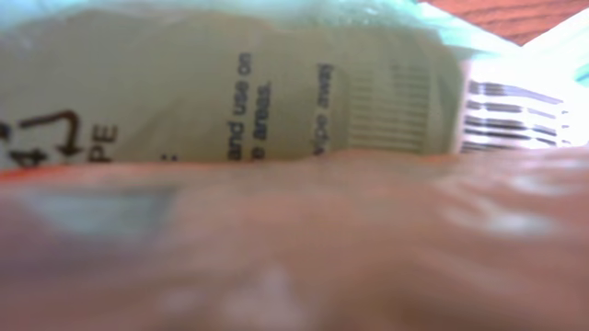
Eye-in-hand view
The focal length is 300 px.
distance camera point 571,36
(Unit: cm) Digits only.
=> 19.6
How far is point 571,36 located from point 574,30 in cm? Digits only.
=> 0.4
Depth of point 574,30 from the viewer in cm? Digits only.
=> 19.6
